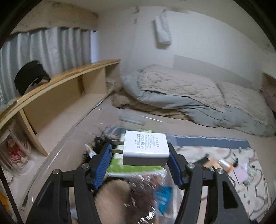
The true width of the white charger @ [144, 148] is 4.5 centimeters.
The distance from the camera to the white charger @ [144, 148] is 10.0 centimeters.
